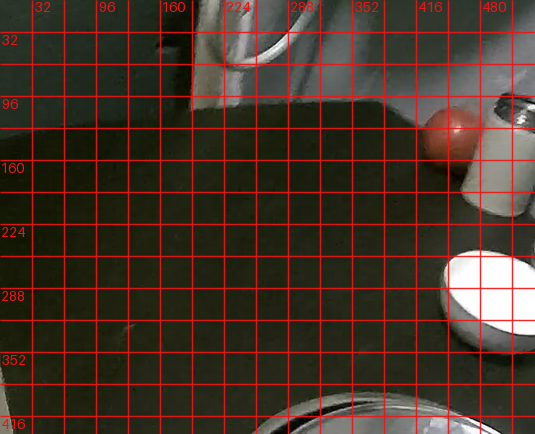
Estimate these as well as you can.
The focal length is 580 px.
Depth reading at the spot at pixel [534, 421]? 31.1 centimeters.
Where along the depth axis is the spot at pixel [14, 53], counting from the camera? 103.6 centimeters.
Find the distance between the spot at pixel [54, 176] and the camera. 49.4 centimeters.
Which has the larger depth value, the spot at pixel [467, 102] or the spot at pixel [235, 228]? The spot at pixel [467, 102].
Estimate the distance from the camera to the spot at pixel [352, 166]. 56.0 centimeters.
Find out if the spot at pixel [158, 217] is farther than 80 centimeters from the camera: No.
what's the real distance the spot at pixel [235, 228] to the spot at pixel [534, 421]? 26.0 centimeters.
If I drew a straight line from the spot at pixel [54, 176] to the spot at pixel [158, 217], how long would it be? 12.0 centimeters.
